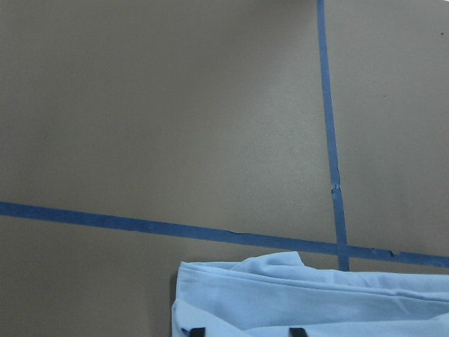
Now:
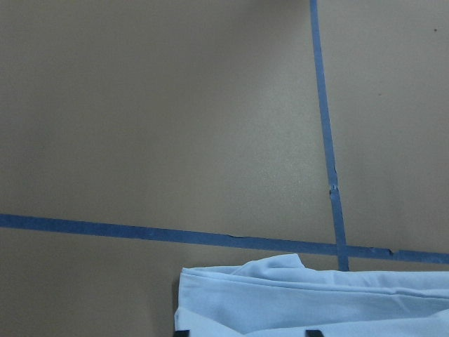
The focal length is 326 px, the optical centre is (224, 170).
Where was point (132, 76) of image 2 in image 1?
[137, 70]
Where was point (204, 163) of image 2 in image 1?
[206, 159]
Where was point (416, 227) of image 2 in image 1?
[419, 230]
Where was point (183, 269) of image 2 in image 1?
[182, 263]
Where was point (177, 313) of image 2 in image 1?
[174, 306]
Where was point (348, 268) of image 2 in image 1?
[348, 268]
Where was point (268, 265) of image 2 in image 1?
[267, 262]
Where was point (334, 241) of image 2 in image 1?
[334, 241]
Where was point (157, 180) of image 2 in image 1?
[158, 173]
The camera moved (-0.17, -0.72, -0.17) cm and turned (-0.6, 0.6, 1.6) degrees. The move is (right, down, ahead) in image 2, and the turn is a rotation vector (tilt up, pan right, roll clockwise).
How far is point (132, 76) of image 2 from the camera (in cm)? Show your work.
In image 1: (137, 70)
Lens distortion: small
Without the rotation = (137, 70) rotated by (0.6, -0.6, -1.6) degrees = (130, 68)
Shift in y = 68 - 76 = -8 px, too small to triangulate
Depth by eye ≈ 32.5 cm
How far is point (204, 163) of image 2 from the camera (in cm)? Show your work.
In image 1: (206, 159)
Lens distortion: small
Without the rotation = (206, 159) rotated by (0.6, -0.6, -1.6) degrees = (202, 156)
Shift in y = 156 - 163 = -7 px, too small to triangulate
Depth by eye ≈ 30.3 cm
